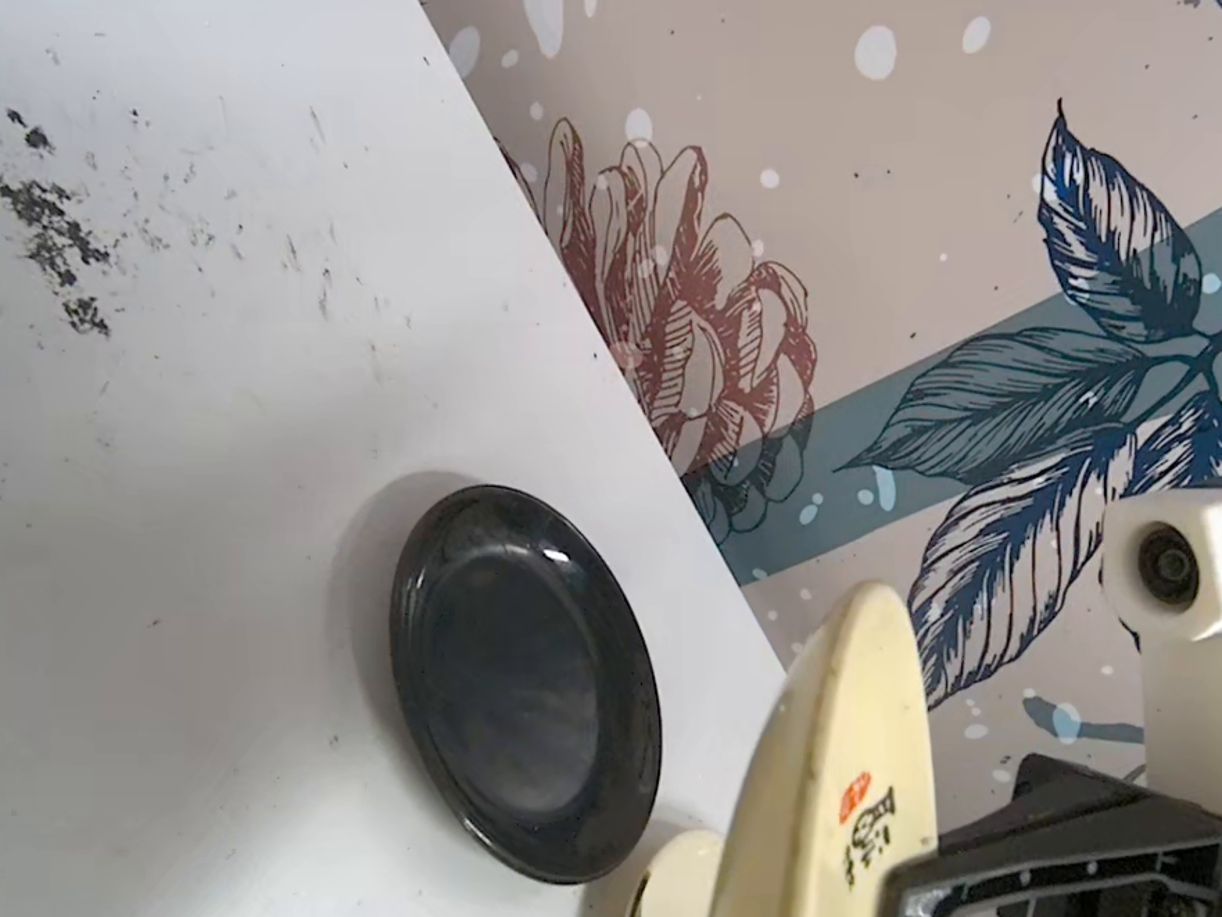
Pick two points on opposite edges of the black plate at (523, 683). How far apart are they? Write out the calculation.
Physical size ~ 14.9 cm
Edges: (444, 498), (607, 873)
Size in the image = sqrt((607 - 444)**2 + (873 - 498)**2) = 409 px
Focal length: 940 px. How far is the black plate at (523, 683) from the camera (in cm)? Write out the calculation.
Distance from the camera = focal length * physical size / size in the image = 940 * 14.9 / 409 = 34.2 cm
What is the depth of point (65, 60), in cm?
30.1
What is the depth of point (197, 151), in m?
0.334
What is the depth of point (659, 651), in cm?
48.4
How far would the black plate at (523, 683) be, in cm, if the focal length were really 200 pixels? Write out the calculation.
Distance from the camera = focal length * physical size / size in the image = 200 * 14.9 / 409 = 7.3 cm
